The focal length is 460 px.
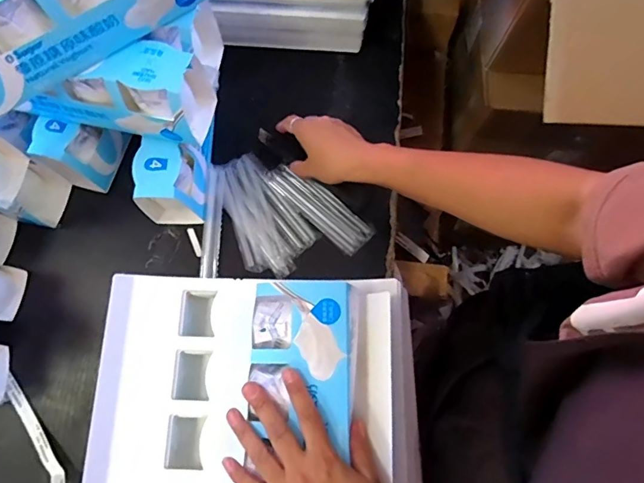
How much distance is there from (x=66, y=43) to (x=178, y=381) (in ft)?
1.126

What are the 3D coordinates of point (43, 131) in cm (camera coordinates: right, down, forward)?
(-32.1, -12.7, 50.6)

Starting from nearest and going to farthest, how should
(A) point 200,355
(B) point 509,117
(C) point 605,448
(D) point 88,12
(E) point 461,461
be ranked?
(C) point 605,448
(D) point 88,12
(E) point 461,461
(A) point 200,355
(B) point 509,117

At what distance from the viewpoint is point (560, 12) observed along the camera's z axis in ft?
1.494

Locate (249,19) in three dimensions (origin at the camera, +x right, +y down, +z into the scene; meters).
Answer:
(-0.098, -0.298, 0.598)

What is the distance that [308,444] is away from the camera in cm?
40.0

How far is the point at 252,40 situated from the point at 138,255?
1.099 ft

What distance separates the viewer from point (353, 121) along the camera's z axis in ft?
2.057

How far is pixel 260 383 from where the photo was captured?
1.421ft

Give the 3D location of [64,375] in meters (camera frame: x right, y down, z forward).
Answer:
(-0.305, 0.158, 0.532)

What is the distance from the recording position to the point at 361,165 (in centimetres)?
47.9

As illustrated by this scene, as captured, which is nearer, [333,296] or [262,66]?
[333,296]

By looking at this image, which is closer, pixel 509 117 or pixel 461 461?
pixel 461 461

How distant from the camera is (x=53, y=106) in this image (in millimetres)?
477

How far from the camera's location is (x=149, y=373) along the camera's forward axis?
476 mm

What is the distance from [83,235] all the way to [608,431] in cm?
56.9

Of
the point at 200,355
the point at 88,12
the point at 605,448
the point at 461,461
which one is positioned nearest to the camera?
the point at 605,448

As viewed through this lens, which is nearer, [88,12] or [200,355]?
[88,12]

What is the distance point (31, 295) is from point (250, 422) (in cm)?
33.9

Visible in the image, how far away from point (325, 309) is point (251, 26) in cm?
40.7

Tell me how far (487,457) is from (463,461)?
38 millimetres

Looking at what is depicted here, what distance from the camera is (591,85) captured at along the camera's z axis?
0.540 meters

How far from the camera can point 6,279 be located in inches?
20.75
